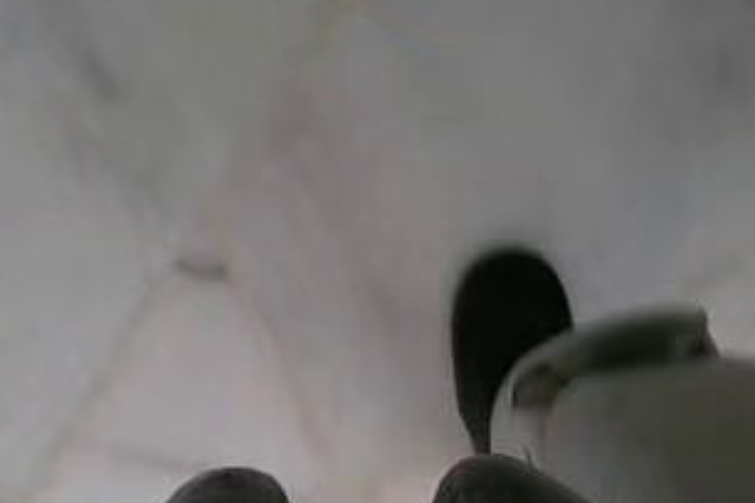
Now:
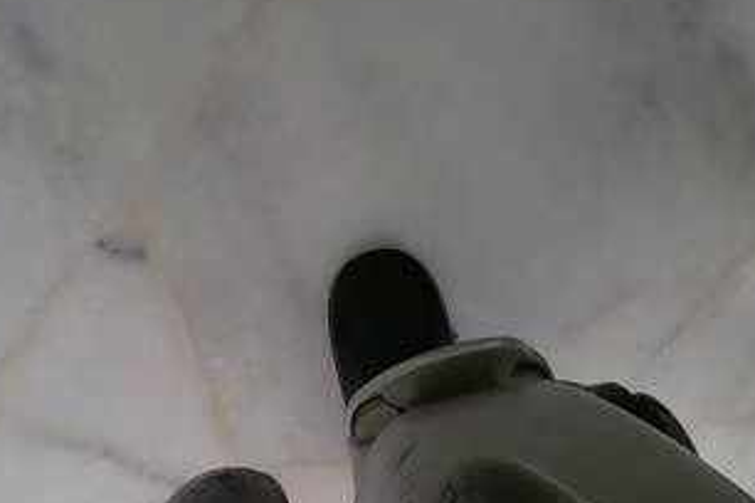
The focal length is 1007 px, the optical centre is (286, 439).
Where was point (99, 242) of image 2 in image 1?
[179, 264]
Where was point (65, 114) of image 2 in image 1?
[138, 141]
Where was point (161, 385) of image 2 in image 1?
[250, 401]
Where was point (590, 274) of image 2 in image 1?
[677, 259]
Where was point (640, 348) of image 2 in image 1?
[734, 329]
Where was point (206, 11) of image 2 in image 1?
[270, 26]
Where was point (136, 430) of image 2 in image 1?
[228, 446]
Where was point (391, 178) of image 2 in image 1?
[466, 178]
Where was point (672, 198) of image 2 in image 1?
out of view
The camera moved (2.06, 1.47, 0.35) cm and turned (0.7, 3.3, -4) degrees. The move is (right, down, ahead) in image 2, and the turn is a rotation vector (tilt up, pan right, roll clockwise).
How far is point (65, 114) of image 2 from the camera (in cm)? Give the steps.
Same point in image 1: (138, 141)
Lens distortion: small
Corrected for the turn = (138, 141) rotated by (-0.7, -3.3, 4) degrees = (100, 140)
Parallax in x = 100 − 65 = 35 px
Pixels from centre = 100 − 286 = -186 px
Depth = (focal length × move right − pixels from centre × move ahead) / parallax = (1007 × 2.06 − (-186) × 0.35) / 35 = (2074.42 − (-65.1)) / 35 = 2139.52 / 35 = 61.1 cm
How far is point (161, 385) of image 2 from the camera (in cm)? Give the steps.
Same point in image 1: (250, 401)
Lens distortion: small
Corrected for the turn = (250, 401) rotated by (-0.7, -3.3, 4) degrees = (194, 409)
Parallax in x = 194 − 161 = 33 px
Pixels from centre = 194 − 286 = -92 px
Depth = (focal length × move right − pixels from centre × move ahead) / parallax = (1007 × 2.06 − (-92) × 0.35) / 33 = (2074.42 − (-32.2)) / 33 = 2106.62 / 33 = 63.8 cm
